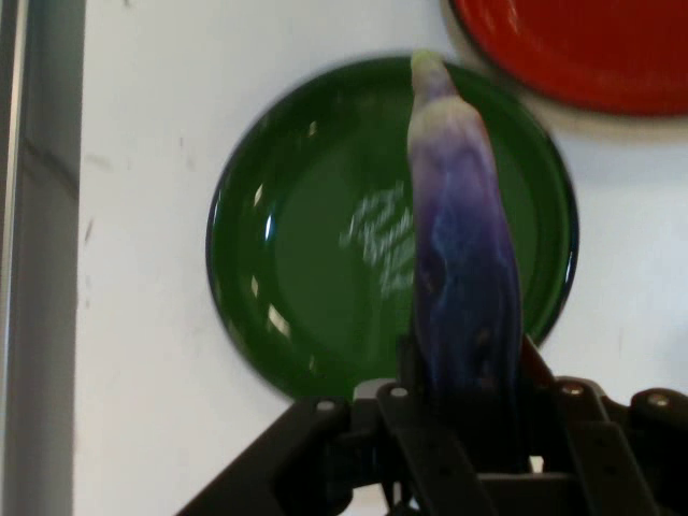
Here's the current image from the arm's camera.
range to the spot at pixel column 205, row 220: 18.1 in
true distance the spot at pixel column 166, row 76 to the spot at pixel column 102, row 244: 5.3 in
depth at the spot at pixel column 5, row 26: 20.4 in
